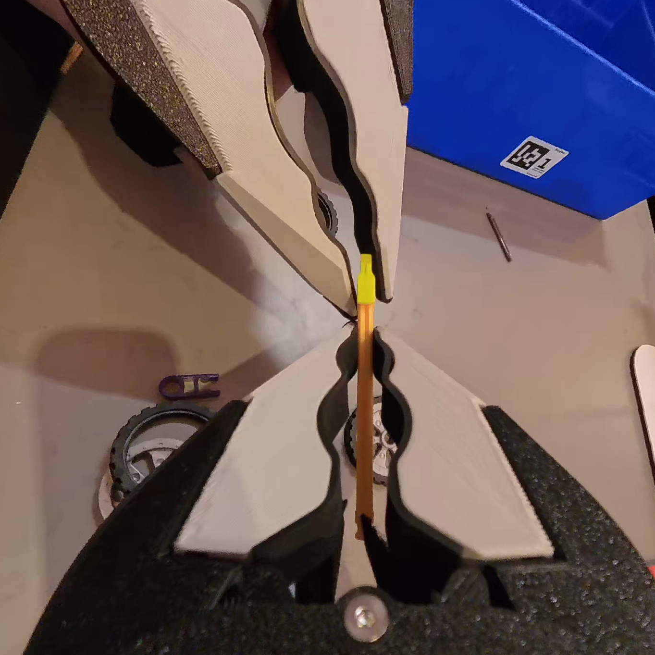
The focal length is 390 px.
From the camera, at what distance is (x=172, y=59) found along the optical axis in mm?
110

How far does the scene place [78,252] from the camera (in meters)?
0.185

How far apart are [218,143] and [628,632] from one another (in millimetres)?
135

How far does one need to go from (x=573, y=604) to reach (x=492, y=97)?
277 mm

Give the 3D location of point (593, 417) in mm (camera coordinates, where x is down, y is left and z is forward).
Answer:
(68, -200, 262)

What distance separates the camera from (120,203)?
7.88 inches

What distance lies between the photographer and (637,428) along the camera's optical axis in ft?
0.905

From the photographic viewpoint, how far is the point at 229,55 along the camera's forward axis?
0.372 ft

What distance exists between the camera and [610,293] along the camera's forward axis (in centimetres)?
32.6

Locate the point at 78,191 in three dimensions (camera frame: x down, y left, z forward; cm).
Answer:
(-5.8, 10.8, 19.5)

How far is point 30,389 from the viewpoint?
15.8cm

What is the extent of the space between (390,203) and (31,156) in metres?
0.163

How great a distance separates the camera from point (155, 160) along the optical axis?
21.5cm

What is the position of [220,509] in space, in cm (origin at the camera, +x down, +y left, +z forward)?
(3.3, 1.9, 6.9)

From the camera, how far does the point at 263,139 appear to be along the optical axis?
0.120 meters
